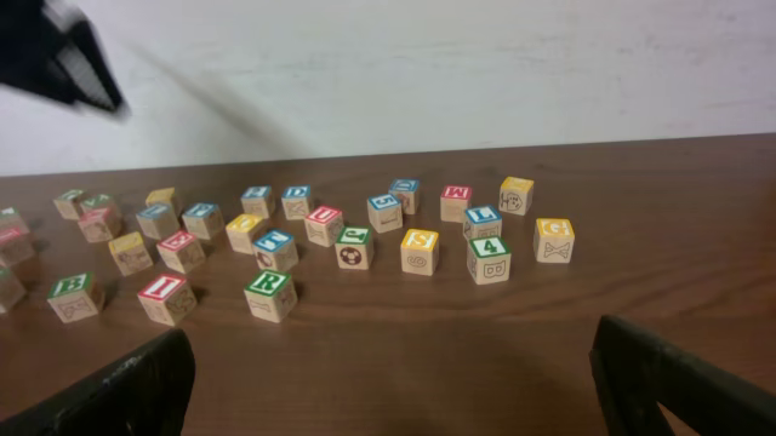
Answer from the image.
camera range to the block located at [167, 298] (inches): 13
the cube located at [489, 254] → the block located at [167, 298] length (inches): 11
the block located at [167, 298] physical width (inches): 2
